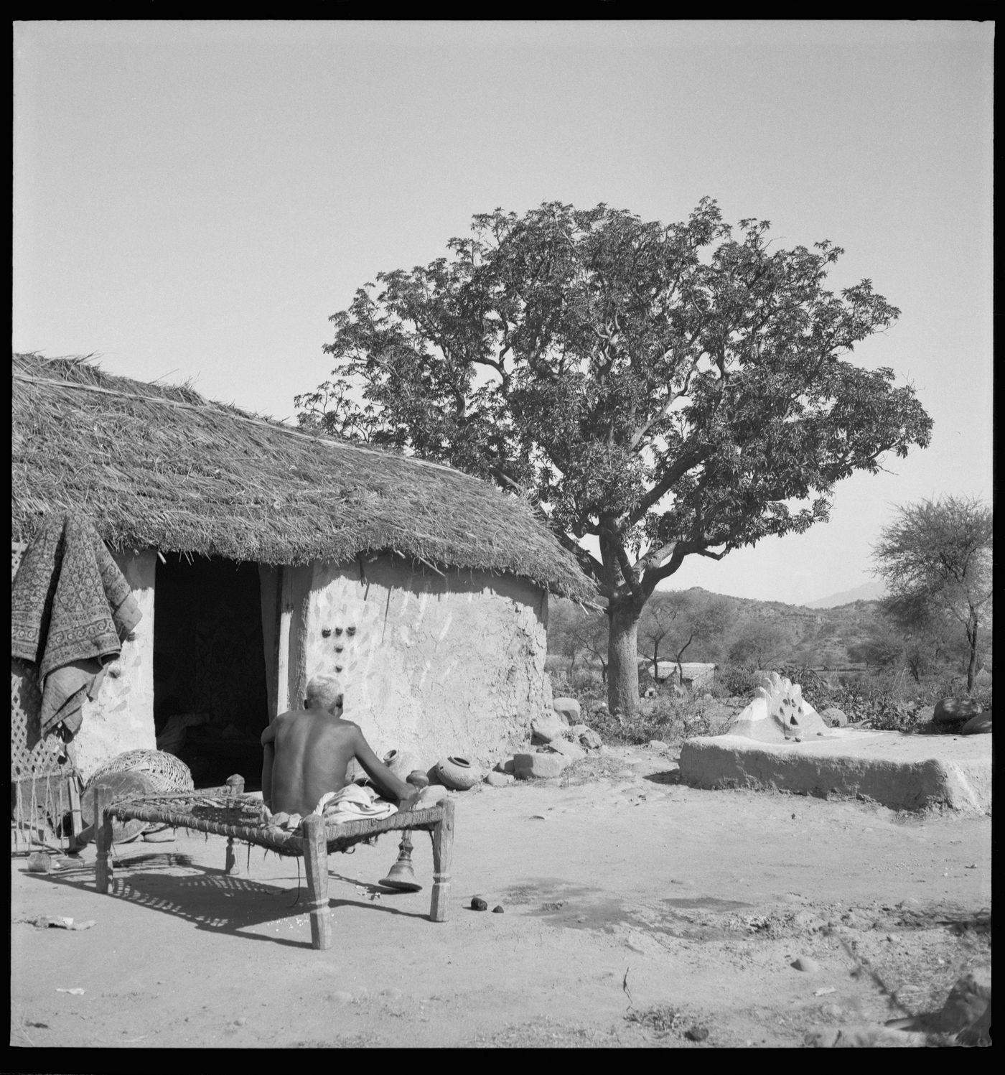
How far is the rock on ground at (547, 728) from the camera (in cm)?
1070.3
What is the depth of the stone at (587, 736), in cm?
1149.2
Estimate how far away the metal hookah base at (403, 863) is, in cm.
547.7
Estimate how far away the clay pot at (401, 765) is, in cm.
874.2
